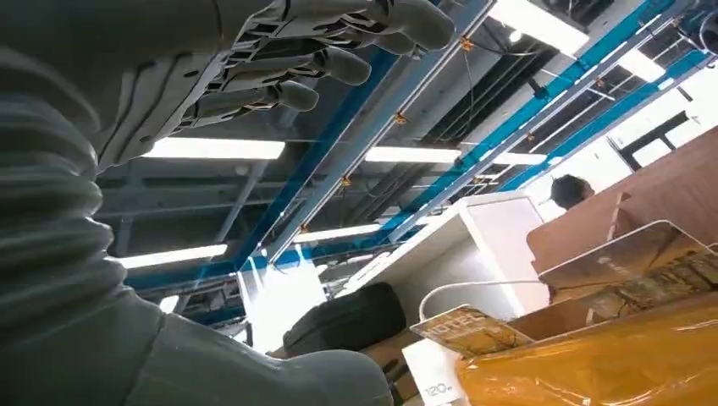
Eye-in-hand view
Q1. Camera distance of pixel column 525, row 322? Measure in mm. Roughly is fine. Leave out the unit.
A1. 213

Q2. What's the depth of pixel column 701, row 299 in this frame? Measure in mm. Roughly is fine. Leave out the unit.
A2. 136

Q3. distance from camera to pixel column 491, row 380? Measure in mm. Roughly is fine. Leave out the unit.
A3. 212

Q4. Now find how far pixel column 491, row 380 is from pixel column 701, row 299. Measure in mm. Roughly is fine. Leave out the unit.
A4. 114

